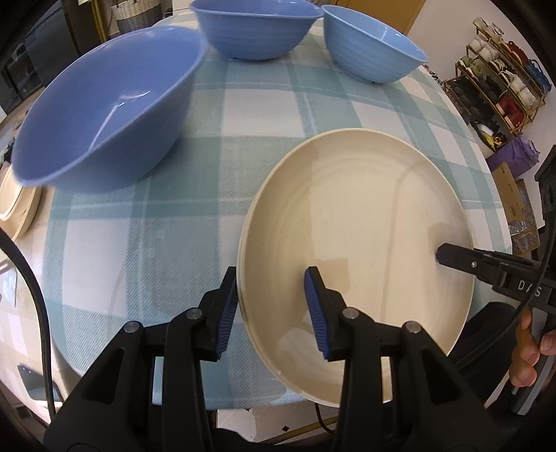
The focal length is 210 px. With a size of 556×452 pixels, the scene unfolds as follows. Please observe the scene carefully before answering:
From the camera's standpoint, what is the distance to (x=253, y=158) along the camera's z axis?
7.86 inches

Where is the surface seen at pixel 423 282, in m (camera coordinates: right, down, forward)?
(0.137, 0.058, 0.152)

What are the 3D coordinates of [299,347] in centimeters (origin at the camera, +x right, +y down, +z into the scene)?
(1.6, 8.1, 11.5)

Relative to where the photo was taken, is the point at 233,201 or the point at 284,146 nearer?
the point at 233,201

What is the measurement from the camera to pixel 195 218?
0.172m

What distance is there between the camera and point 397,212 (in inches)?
6.47

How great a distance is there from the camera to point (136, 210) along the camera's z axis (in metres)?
0.166

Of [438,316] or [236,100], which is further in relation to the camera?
[236,100]

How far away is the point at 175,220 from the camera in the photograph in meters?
0.169

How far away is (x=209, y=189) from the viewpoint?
183 millimetres

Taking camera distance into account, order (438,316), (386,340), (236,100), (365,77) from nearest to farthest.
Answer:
1. (386,340)
2. (438,316)
3. (236,100)
4. (365,77)

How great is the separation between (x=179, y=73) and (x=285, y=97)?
0.445ft

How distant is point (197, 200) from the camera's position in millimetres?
178

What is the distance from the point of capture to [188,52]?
135 millimetres

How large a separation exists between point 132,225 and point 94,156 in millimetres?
100

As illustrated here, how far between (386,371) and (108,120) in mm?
367

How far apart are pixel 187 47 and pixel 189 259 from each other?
0.613 feet

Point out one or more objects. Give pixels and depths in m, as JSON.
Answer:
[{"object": "biggest bowl", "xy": [104, 115], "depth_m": 0.169}, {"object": "cream plates", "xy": [365, 216], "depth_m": 0.161}]
